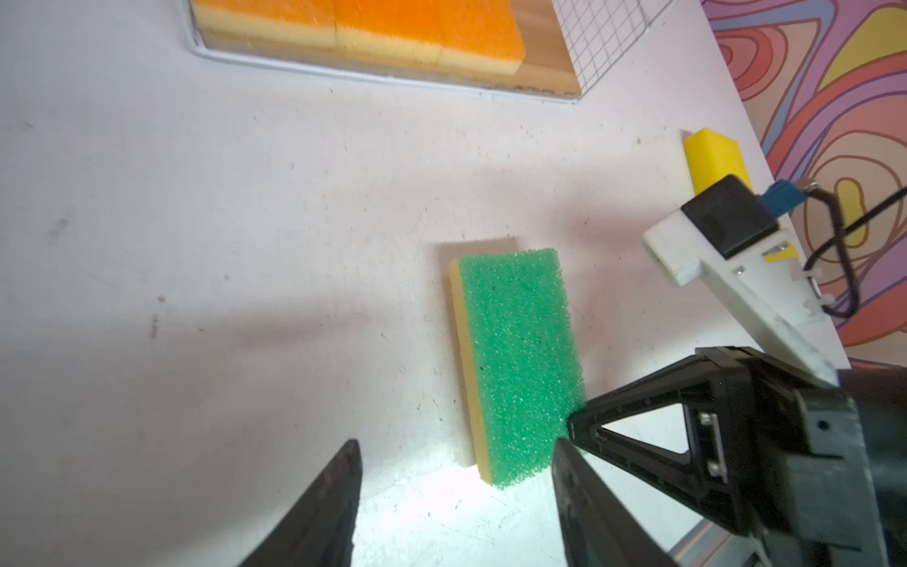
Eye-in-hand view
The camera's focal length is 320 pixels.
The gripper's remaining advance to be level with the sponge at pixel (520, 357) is 8 cm.
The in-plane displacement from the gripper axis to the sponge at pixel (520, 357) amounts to 4 cm right and 3 cm down.
